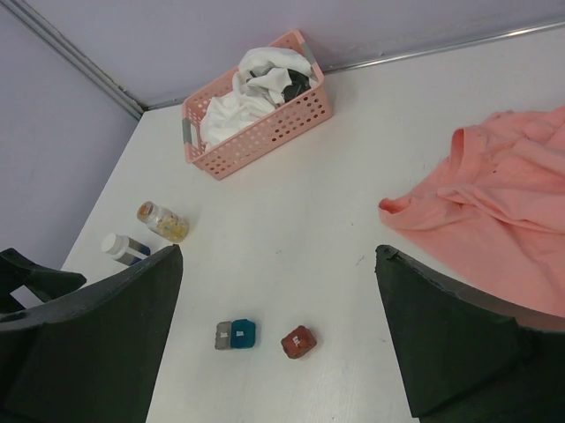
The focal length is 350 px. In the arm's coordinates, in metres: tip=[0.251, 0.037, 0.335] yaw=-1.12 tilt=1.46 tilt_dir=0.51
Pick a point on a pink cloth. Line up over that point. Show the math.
Pink cloth: at (485, 213)
Spot straight below the gripper: (411, 360)
Error right in the picture ≈ 0.121 m
Error up in the picture ≈ 0.149 m
Picture right, in the arm's axes = (cos(yaw), sin(yaw)) = (cos(-1.12), sin(-1.12)) = (0.436, -0.900)
Picture up, in the arm's axes = (-sin(yaw), cos(yaw)) = (0.900, 0.436)
Move = error right × picture right + error up × picture up = 0.121 × (0.436, -0.900) + 0.149 × (0.900, 0.436) = (0.187, -0.044) m
Goal = tip + move = (0.251, 0.037) + (0.187, -0.044) = (0.438, -0.007) m
Length of the move = √(0.187² + (-0.044)²) = 0.192 m
Lined up before the move (within 0.02 m)? 0.192 ≥ 0.02, so no
